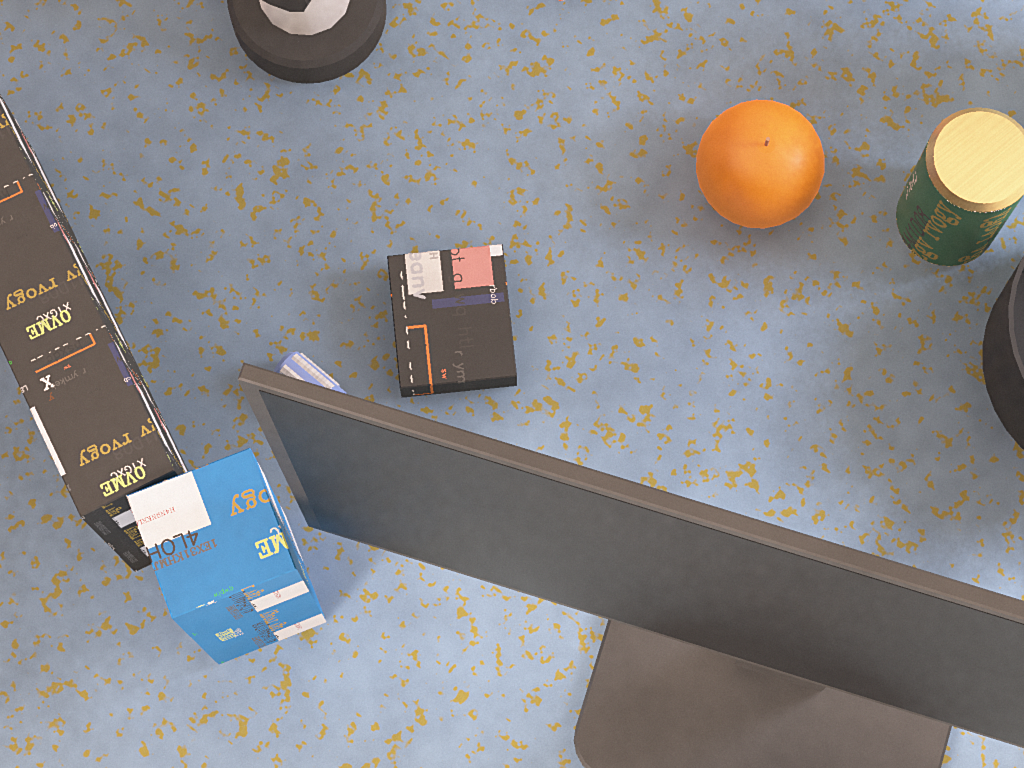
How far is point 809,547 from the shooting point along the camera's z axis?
100.3cm

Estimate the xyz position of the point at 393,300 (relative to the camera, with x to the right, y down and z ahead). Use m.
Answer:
(-0.075, -0.053, 1.483)

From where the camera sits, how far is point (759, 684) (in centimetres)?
144.2

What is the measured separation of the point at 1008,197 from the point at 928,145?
5.7 centimetres

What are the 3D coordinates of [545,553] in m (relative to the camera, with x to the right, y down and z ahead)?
(0.017, 0.087, 1.205)

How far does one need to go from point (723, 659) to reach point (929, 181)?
0.317m

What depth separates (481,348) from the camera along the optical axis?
1476mm

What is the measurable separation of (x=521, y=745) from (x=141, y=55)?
1.696 ft

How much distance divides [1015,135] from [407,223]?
390 millimetres

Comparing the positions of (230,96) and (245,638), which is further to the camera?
(230,96)

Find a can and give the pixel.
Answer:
(963,187)

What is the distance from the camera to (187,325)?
150.7 centimetres

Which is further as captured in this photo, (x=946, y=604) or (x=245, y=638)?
(x=245, y=638)

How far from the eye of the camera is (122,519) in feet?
4.371

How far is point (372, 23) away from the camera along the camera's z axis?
1.520m

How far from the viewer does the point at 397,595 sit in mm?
1465

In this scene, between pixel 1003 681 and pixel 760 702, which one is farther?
pixel 760 702

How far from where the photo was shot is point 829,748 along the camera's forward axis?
56.41 inches
